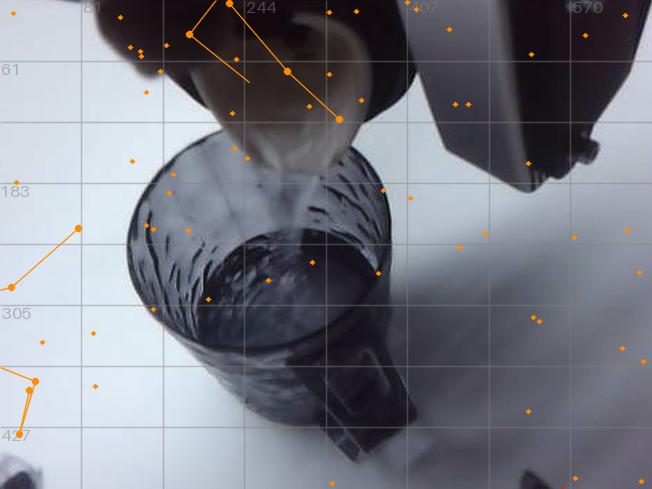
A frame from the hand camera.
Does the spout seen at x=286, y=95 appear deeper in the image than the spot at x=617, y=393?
Nope
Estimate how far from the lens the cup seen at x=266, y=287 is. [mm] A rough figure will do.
257 millimeters
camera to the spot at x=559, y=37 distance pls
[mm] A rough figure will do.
104 millimeters
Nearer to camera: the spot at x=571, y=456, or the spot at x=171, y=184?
The spot at x=171, y=184
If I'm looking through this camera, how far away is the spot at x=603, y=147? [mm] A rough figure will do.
296 millimeters
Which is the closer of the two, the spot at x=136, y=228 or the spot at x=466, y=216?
The spot at x=136, y=228
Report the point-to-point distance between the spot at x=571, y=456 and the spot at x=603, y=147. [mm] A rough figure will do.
145 millimeters
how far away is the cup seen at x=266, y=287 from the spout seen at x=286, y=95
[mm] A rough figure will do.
133 millimeters
